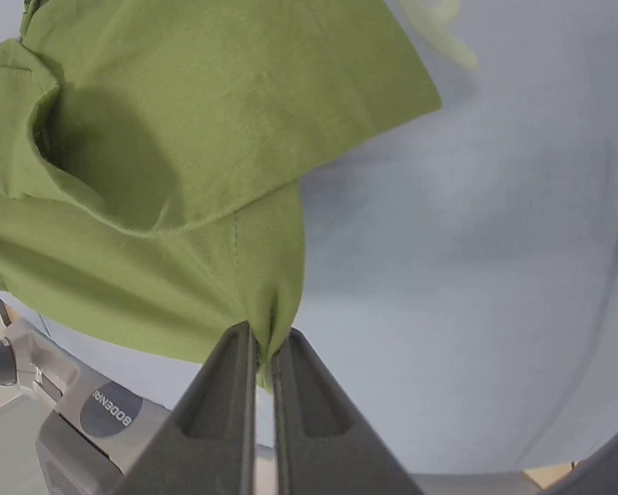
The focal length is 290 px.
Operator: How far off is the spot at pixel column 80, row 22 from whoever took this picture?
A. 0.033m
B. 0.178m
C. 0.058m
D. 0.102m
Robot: D
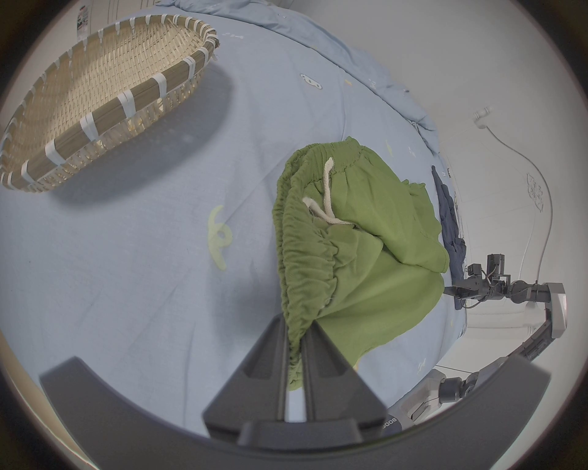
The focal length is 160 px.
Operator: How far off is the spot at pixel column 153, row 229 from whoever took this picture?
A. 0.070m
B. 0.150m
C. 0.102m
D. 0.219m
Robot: C
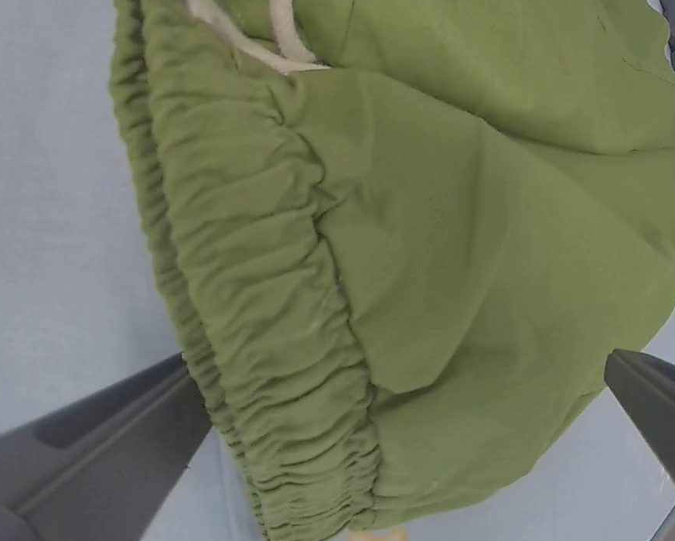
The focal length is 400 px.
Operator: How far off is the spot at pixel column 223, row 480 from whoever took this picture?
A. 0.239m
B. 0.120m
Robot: B
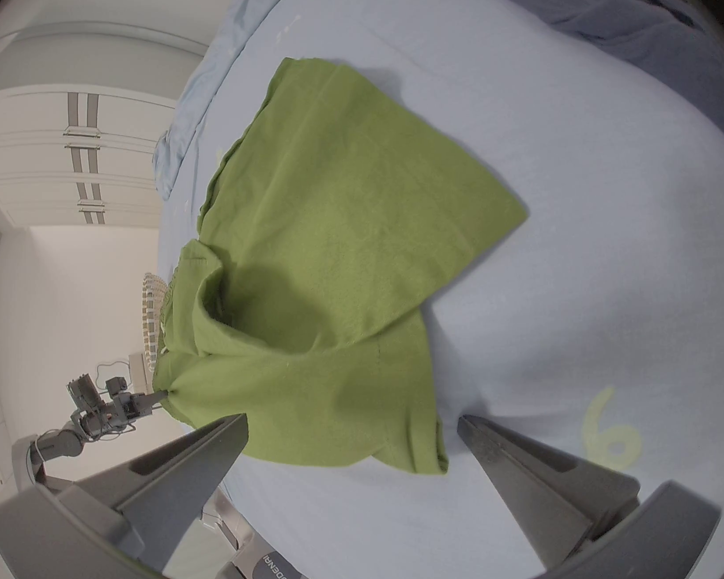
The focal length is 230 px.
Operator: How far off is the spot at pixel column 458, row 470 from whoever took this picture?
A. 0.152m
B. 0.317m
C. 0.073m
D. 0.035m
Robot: C
